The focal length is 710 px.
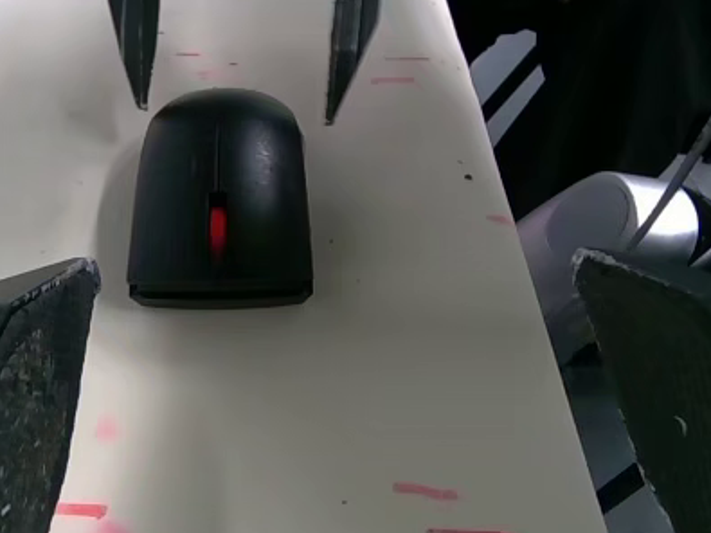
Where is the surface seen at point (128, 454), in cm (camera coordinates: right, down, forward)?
(-6.1, 5.1, 19.0)

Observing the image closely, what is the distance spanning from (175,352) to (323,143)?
115mm

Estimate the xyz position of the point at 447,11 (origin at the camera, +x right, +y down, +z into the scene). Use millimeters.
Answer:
(49, -135, 375)

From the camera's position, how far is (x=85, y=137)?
0.28 m

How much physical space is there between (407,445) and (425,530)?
0.075 feet

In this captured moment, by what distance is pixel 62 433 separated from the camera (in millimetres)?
85

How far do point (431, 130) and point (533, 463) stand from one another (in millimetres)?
150

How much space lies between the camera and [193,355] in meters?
0.21

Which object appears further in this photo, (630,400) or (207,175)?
(207,175)

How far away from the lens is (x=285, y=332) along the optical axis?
0.22 meters

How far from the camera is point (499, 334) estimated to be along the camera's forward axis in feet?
0.75

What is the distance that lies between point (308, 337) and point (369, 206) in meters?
0.07

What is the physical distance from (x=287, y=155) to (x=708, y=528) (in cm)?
18.9

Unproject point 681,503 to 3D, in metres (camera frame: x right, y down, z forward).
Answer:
(0.036, 0.026, 0.086)

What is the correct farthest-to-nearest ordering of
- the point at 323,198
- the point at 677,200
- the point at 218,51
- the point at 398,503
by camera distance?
1. the point at 677,200
2. the point at 218,51
3. the point at 323,198
4. the point at 398,503

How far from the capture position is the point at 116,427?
195mm

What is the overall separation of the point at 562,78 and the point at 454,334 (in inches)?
29.84

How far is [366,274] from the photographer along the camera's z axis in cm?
24.2

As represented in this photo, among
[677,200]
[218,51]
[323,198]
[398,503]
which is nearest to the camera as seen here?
[398,503]

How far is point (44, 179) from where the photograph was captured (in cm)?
26.5

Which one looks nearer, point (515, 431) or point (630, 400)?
point (630, 400)

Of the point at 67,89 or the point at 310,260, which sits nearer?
the point at 310,260

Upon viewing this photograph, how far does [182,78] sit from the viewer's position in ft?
1.04
